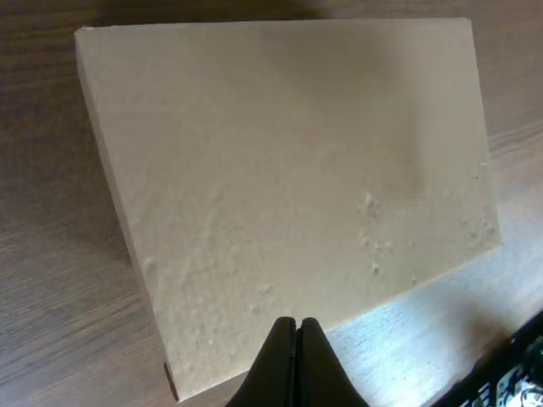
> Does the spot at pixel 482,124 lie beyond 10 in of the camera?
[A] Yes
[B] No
B
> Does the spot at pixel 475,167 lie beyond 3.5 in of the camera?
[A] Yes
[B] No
A
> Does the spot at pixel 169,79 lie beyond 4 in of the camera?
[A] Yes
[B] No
A
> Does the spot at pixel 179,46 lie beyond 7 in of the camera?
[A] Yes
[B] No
B
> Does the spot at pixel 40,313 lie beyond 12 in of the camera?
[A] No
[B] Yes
A
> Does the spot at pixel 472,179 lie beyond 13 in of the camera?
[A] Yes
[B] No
B
